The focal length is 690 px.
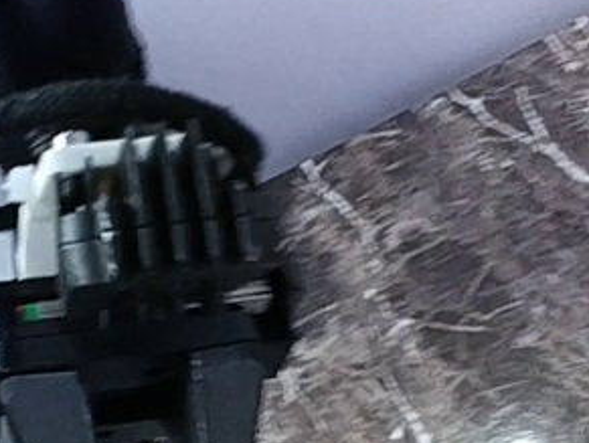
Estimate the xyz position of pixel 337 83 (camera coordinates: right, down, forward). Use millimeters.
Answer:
(43, -133, 672)

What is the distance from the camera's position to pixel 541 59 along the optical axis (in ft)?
2.10

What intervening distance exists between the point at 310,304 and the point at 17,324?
40.1cm

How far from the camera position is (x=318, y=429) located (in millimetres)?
471

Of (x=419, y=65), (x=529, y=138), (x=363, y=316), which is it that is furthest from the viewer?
(x=419, y=65)

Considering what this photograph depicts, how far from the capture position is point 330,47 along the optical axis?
647 mm

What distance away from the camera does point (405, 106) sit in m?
0.71

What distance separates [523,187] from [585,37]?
0.661ft

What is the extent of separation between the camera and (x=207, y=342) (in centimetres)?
17.5

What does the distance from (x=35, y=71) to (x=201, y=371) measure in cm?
9.4

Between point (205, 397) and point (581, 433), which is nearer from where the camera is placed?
point (205, 397)

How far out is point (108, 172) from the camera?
0.10 metres

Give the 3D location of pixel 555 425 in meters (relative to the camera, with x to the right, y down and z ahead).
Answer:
(0.167, 0.128, 0.408)

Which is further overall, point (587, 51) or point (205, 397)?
point (587, 51)

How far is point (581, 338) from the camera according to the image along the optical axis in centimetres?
44.0

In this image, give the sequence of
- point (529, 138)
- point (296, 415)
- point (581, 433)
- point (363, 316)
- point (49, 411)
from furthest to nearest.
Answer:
point (529, 138) → point (363, 316) → point (296, 415) → point (581, 433) → point (49, 411)

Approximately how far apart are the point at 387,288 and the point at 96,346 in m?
0.39

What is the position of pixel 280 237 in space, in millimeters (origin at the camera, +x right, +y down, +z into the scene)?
(-13, 14, 618)

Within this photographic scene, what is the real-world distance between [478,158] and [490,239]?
0.09 metres

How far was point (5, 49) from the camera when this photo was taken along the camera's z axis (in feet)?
0.57

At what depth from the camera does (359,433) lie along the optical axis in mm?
458

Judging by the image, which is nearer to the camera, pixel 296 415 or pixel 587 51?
pixel 296 415

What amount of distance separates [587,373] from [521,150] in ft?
0.72
